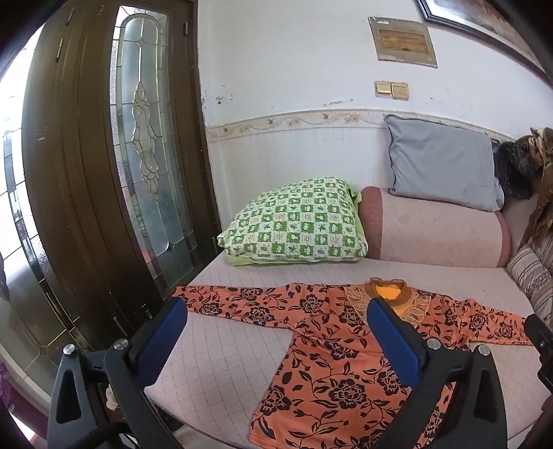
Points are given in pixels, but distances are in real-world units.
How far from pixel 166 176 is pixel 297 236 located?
27.63 inches

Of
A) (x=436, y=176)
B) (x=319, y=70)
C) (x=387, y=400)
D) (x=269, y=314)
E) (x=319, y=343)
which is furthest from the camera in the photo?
(x=319, y=70)

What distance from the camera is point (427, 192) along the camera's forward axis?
72.3cm

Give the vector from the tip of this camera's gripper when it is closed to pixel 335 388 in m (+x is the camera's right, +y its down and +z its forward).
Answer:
(0.118, 0.260, 0.199)

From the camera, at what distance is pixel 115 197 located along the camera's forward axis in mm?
657

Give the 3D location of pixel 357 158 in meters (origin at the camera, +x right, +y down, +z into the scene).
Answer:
(0.397, -0.382, 0.935)

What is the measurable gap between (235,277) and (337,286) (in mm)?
347

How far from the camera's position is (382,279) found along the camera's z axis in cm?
60.1

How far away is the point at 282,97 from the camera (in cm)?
93.8

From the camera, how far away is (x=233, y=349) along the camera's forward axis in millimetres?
447

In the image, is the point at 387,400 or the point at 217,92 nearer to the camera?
the point at 387,400

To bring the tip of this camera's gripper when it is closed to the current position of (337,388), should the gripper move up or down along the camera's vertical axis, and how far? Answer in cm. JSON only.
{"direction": "down", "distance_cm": 26.1}

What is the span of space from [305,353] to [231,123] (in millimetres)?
1194

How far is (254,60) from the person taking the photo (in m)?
0.88

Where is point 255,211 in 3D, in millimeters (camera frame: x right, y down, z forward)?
(-74, -98, 794)

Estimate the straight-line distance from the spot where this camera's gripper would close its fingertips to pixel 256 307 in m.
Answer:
0.48

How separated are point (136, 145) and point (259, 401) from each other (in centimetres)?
100.1

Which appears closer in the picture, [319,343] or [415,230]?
[319,343]

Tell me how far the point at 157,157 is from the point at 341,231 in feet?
2.84

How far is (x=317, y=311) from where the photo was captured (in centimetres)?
51.8

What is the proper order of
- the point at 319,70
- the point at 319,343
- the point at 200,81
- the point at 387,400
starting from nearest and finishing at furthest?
the point at 387,400 < the point at 319,343 < the point at 319,70 < the point at 200,81

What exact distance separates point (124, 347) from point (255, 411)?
375 millimetres

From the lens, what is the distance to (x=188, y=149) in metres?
1.01

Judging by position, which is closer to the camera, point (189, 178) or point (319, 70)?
point (319, 70)

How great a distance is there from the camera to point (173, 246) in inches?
39.97

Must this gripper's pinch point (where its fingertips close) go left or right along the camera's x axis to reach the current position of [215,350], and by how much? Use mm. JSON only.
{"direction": "left", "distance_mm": 142}

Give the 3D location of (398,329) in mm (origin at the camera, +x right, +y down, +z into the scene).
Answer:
(55, 41, 77)
